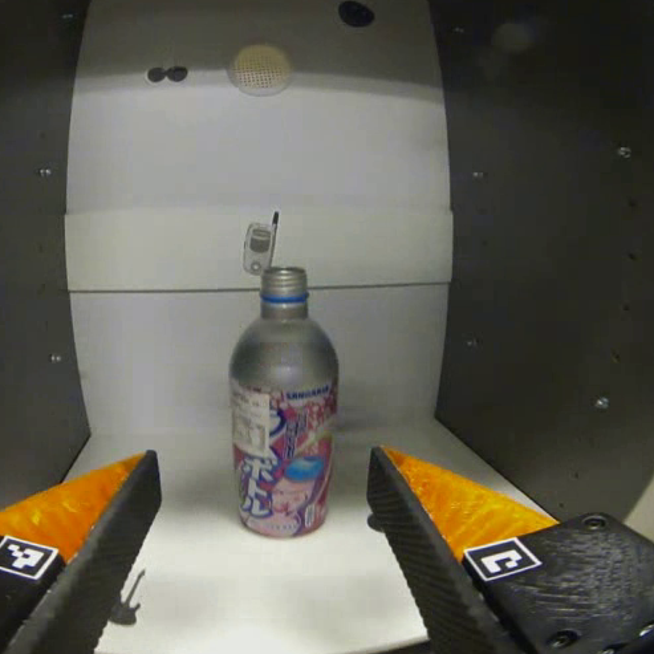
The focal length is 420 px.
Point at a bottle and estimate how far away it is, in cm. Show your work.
Position in the image: (284, 413)
Opposite edges: (230, 401), (337, 401)
Apparent span = 337 - 230 = 107 px
Actual span ≈ 5.6 cm
Distance = focal length * actual span / apparent span = 420 * 5.6 / 107 = 22.0 cm
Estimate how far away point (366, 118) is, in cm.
34.7
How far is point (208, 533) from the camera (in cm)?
22.1
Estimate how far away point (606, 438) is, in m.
0.159
